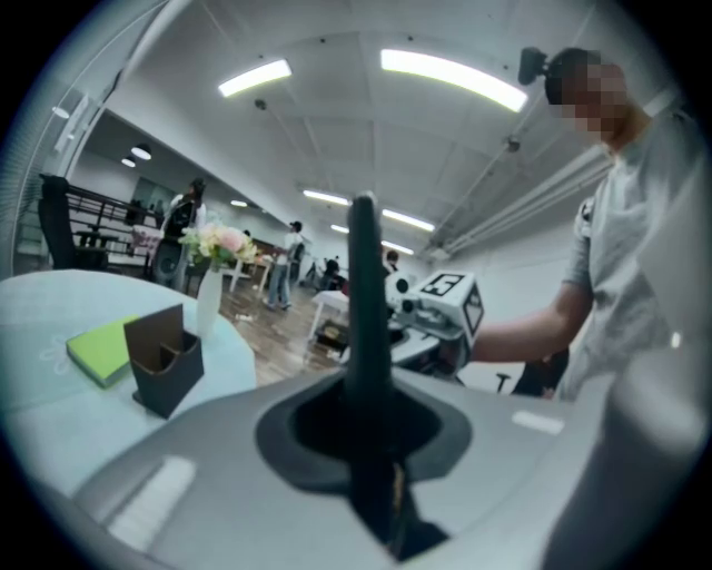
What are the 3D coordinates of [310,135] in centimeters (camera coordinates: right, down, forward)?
(-100.3, -318.7, 280.1)

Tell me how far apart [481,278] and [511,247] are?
90.6 centimetres

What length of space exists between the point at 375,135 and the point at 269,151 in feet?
8.861

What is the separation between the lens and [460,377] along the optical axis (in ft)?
8.173

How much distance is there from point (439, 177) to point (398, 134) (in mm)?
1204

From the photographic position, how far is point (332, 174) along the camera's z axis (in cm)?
399.6

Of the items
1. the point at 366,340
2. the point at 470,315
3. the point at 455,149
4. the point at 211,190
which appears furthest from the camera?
the point at 211,190

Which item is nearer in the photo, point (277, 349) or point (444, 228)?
point (277, 349)

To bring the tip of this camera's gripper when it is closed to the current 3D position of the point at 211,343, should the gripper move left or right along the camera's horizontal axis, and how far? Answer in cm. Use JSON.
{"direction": "left", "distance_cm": 46.3}

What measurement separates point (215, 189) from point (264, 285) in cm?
317.6

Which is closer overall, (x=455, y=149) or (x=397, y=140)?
(x=455, y=149)

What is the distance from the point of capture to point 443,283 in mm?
202

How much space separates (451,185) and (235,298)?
4854 millimetres

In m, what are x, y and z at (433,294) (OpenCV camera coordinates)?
(0.092, 0.012, 0.195)

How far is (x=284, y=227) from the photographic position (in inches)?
211.37

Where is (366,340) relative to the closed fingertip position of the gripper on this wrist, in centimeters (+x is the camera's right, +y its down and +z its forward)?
(-0.4, -2.9, -3.8)

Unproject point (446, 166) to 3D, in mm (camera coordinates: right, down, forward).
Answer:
(1668, -2236, 2563)

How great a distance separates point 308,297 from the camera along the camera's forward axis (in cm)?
507.7

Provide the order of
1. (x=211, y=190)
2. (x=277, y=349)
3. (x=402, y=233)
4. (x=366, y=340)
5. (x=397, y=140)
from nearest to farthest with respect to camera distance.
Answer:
(x=366, y=340)
(x=277, y=349)
(x=397, y=140)
(x=211, y=190)
(x=402, y=233)

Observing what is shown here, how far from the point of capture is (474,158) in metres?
2.113

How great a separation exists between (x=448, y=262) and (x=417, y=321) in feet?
18.348

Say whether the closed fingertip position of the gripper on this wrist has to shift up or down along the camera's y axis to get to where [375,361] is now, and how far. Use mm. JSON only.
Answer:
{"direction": "up", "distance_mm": 19}

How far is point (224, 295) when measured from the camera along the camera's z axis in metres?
2.659

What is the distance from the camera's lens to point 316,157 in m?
3.476

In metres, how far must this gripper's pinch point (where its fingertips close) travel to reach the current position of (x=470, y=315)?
0.128

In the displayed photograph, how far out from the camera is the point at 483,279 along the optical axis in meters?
2.942

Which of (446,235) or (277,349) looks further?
(446,235)
